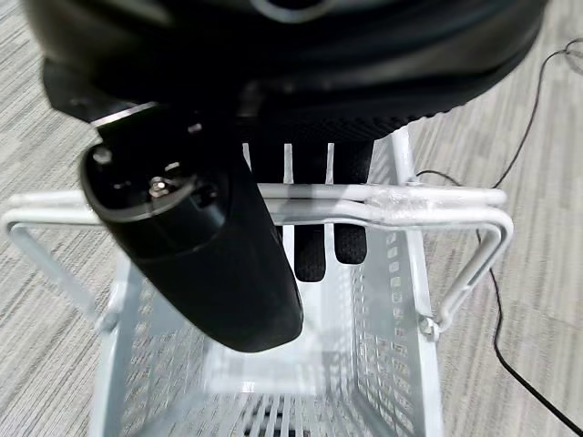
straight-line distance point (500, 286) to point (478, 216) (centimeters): 76.3
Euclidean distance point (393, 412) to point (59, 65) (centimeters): 31.6
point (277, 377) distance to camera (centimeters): 40.5
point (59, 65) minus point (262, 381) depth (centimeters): -35.2
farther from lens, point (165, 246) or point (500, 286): point (500, 286)
